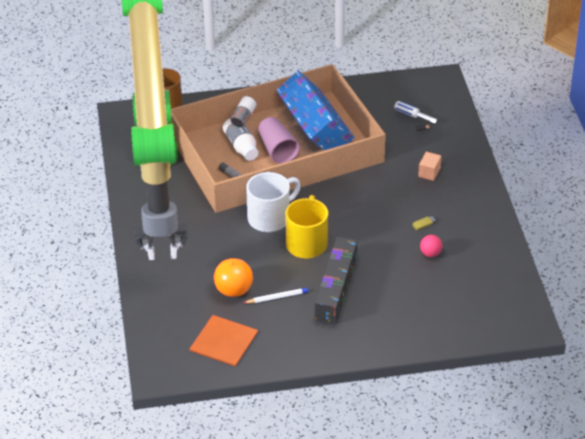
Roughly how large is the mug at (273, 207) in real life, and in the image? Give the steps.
True size ≈ 11.6 cm
Opposite edges: (273, 173), (273, 230)
Size in the image = 230 - 173 = 57 px
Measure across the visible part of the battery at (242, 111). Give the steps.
True size ≈ 6.6 cm
Opposite edges: (234, 126), (250, 99)
Size in the image = √((250 - 234)² + (126 - 99)²) = 31 px
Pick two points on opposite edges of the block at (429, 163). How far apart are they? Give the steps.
True size ≈ 5.2 cm
Opposite edges: (427, 177), (432, 153)
Size in the image = √((432 - 427)² + (177 - 153)²) = 25 px
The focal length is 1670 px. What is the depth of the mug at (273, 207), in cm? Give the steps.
Distance = focal length × true size / size in the image = 1670 × 11.6 / 57 = 339.9 cm
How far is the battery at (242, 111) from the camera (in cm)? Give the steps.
Distance = focal length × true size / size in the image = 1670 × 6.6 / 31 = 355.5 cm
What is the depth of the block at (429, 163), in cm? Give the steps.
Distance = focal length × true size / size in the image = 1670 × 5.2 / 25 = 347.4 cm
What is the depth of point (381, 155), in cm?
347.8
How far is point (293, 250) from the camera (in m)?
3.28
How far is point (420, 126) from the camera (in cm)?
356.3
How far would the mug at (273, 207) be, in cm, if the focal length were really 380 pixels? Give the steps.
Distance = focal length × true size / size in the image = 380 × 11.6 / 57 = 77.3 cm
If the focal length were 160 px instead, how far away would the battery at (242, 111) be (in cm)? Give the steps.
Distance = focal length × true size / size in the image = 160 × 6.6 / 31 = 34.1 cm
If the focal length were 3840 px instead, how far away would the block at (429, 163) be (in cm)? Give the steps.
Distance = focal length × true size / size in the image = 3840 × 5.2 / 25 = 798.7 cm
